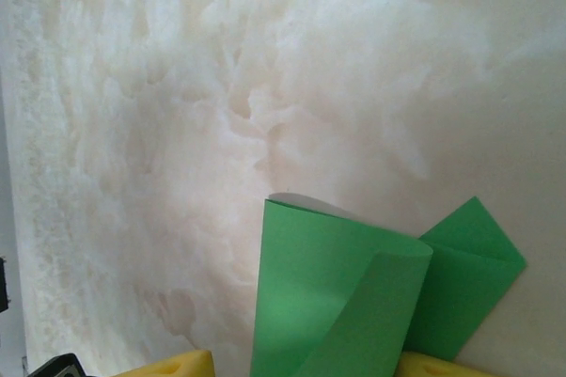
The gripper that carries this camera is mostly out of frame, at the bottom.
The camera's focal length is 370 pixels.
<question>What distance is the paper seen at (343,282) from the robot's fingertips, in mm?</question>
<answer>26</answer>
